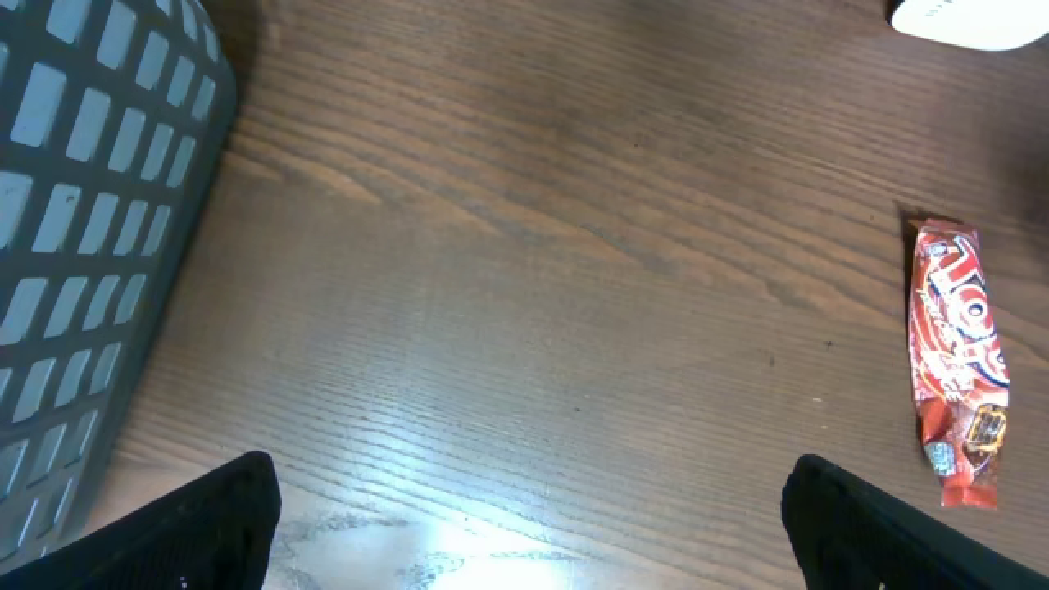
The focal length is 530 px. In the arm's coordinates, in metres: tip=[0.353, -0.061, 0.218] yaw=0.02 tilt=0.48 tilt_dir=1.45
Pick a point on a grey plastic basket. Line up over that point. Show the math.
Grey plastic basket: at (118, 95)
Going straight down, the gripper lands at: (499, 357)
Offset right in the picture ≈ -0.151 m
Offset up in the picture ≈ 0.112 m
Picture right, in the arm's axes = (cos(yaw), sin(yaw)) = (cos(0.02), sin(0.02)) = (1.000, 0.020)
Picture up, in the arm's axes = (-sin(yaw), cos(yaw)) = (-0.020, 1.000)
Move = offset right × picture right + offset up × picture up = -0.151 × (1.000, 0.020) + 0.112 × (-0.020, 1.000) = (-0.153, 0.109) m
Target = tip + move = (0.353, -0.061) + (-0.153, 0.109) = (0.200, 0.048) m
Distance to move = √((-0.153)² + 0.109²) = 0.188 m
Lined up to begin with (within 0.02 m)? 0.188 ≥ 0.02, so no
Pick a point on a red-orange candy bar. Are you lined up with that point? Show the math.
Red-orange candy bar: at (959, 374)
Going straight down, the gripper lands at: (499, 357)
Offset right in the picture ≈ 0.279 m
Offset up in the picture ≈ -0.009 m
Picture right, in the arm's axes = (cos(yaw), sin(yaw)) = (cos(0.02), sin(0.02)) = (1.000, 0.020)
Picture up, in the arm's axes = (-sin(yaw), cos(yaw)) = (-0.020, 1.000)
Move = offset right × picture right + offset up × picture up = 0.279 × (1.000, 0.020) + (-0.009) × (-0.020, 1.000) = (0.279, -0.003) m
Target = tip + move = (0.353, -0.061) + (0.279, -0.003) = (0.632, -0.064) m
Distance to move = √(0.279² + (-0.003)²) = 0.279 m
Lined up (within 0.02 m)? 0.279 ≥ 0.02, so no
